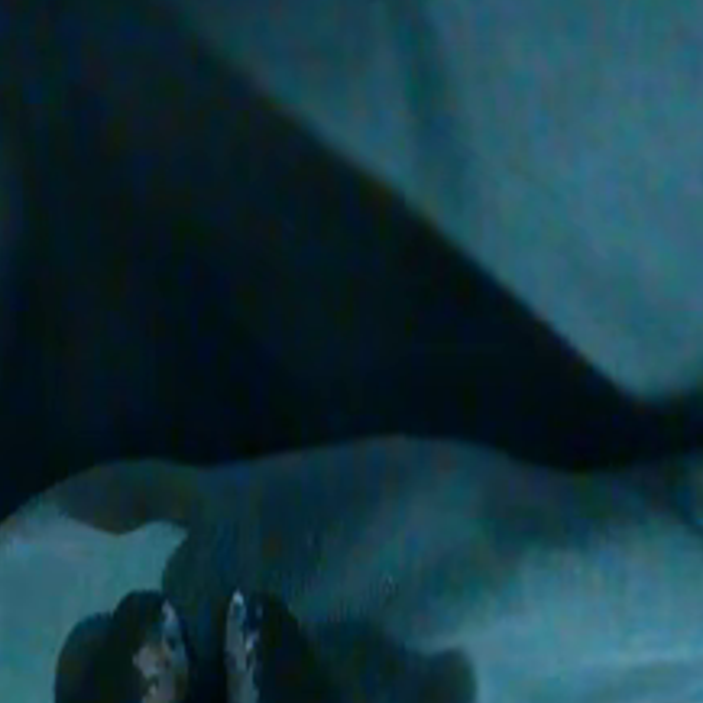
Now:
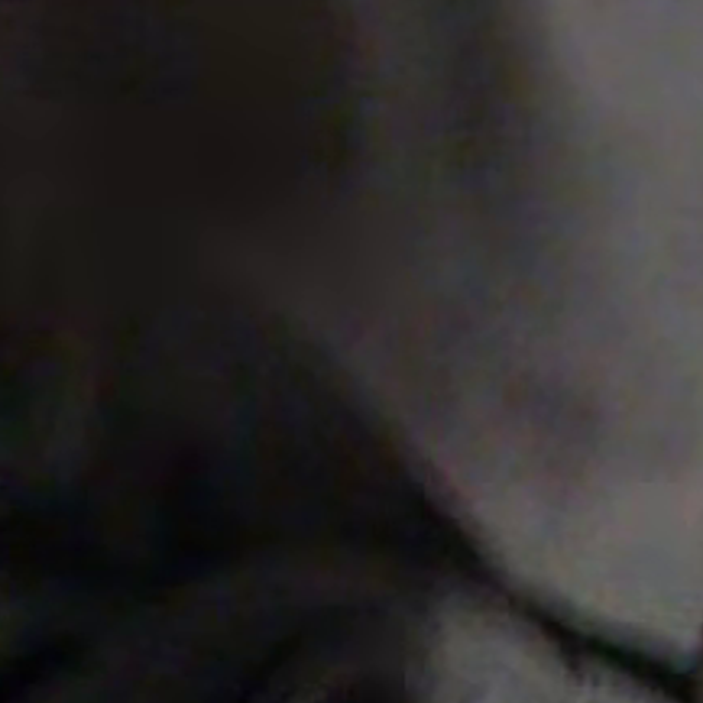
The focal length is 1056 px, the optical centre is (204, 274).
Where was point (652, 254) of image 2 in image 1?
out of view
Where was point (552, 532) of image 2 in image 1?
out of view
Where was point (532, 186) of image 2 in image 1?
out of view
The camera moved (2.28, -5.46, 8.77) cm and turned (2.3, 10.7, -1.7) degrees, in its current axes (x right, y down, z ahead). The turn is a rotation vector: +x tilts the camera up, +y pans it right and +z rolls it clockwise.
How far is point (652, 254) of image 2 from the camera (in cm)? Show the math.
In image 1: out of view, so can't triangulate
Depth by eye ≈ 17.1 cm
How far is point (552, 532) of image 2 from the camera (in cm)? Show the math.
In image 1: out of view, so can't triangulate
Depth by eye ≈ 16.7 cm
